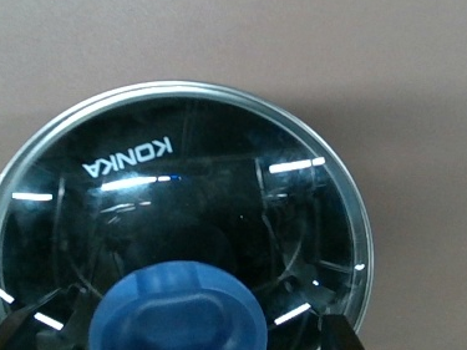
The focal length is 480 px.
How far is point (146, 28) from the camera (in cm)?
27.8
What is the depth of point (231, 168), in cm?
20.4
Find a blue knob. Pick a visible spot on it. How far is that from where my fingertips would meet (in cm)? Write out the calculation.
Where the fingertips would meet: pixel (180, 323), depth: about 16.4 cm
Blue knob: pixel (174, 333), depth: about 16.7 cm
Ahead = object depth - fingertip depth = 16.7 - 16.4 = 0.3 cm
Right of the fingertips: about -0.2 cm
Down from the fingertips: about 0.5 cm
Total distance = sqrt(ahead^2 + right^2 + down^2) = sqrt(0.3^2 + (-0.2)^2 + 0.5^2) = 0.6 cm
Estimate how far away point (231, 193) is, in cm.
20.4
